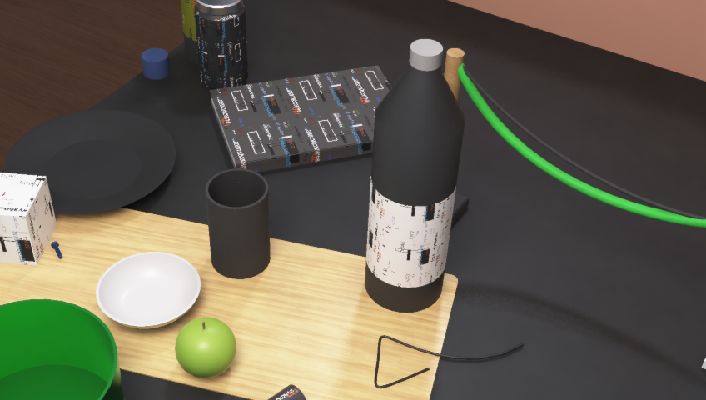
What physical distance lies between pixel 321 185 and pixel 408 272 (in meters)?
0.244

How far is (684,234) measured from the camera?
3.877ft

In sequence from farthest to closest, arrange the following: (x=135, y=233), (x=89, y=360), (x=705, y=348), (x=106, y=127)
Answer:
(x=106, y=127)
(x=135, y=233)
(x=705, y=348)
(x=89, y=360)

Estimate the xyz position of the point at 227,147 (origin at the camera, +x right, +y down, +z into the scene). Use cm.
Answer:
(-16.5, -7.0, 127.9)

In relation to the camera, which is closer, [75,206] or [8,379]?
[8,379]

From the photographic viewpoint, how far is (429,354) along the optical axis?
3.355ft

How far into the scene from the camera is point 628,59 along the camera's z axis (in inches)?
58.20

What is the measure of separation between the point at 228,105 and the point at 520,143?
437mm

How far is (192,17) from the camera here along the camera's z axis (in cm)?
137.6

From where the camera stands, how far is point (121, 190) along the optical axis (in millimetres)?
1199

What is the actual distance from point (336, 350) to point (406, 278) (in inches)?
4.15

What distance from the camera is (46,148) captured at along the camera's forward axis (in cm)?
124.8

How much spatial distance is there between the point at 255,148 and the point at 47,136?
0.272 meters

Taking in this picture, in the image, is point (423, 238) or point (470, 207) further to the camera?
point (470, 207)

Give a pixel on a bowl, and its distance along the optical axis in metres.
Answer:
(148, 289), 1.074 metres

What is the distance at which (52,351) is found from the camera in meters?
0.979

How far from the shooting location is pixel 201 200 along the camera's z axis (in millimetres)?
1198

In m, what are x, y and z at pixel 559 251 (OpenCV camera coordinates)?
(0.244, 0.061, 1.151)
